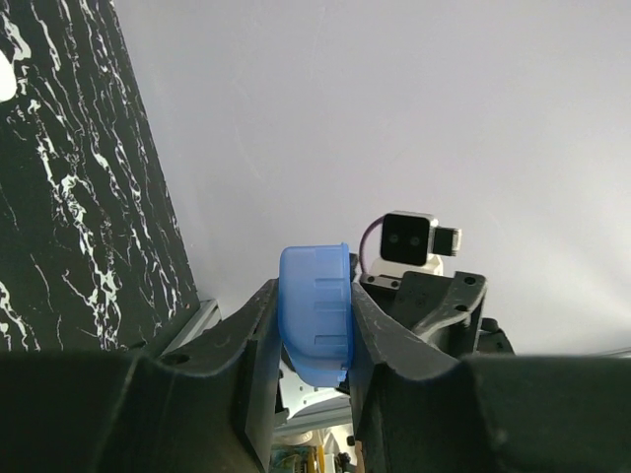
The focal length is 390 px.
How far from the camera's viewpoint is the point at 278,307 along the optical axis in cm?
12.0

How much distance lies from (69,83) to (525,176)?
73.0cm

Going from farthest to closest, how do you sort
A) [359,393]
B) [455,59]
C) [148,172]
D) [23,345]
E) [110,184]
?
[455,59] → [148,172] → [110,184] → [23,345] → [359,393]

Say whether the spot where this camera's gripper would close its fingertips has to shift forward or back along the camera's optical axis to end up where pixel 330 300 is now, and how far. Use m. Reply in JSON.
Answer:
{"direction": "back", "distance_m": 0.030}

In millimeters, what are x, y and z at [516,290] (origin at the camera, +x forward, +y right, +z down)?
(763, 398, 100)

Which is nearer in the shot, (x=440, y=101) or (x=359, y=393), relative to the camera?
(x=359, y=393)

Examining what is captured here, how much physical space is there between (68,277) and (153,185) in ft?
0.860

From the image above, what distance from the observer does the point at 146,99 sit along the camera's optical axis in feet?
2.089

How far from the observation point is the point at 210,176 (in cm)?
70.7

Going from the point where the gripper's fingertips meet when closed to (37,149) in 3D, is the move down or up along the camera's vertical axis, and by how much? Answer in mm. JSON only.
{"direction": "up", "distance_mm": 106}

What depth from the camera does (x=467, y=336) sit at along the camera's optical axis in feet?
0.799

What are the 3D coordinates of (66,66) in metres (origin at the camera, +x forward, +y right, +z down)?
(0.436, -0.287, -0.200)

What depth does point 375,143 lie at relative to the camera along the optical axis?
703 mm

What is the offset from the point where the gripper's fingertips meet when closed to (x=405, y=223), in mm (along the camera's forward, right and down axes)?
(162, 74, -33)

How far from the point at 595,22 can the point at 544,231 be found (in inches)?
14.57

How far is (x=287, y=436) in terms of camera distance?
814mm

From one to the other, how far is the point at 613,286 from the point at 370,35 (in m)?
0.678

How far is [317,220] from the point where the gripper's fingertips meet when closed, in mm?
584

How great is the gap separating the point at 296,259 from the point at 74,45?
505mm

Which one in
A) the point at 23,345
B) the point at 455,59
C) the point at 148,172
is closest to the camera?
the point at 23,345

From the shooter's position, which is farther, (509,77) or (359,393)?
(509,77)

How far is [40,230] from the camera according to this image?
1.125 feet

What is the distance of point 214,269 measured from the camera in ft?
2.453

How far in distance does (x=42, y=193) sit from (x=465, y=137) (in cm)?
64.7

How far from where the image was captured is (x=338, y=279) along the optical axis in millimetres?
122

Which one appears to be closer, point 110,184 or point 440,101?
point 110,184

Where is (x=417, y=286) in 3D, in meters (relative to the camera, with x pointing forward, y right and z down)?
(0.280, 0.073, 0.034)
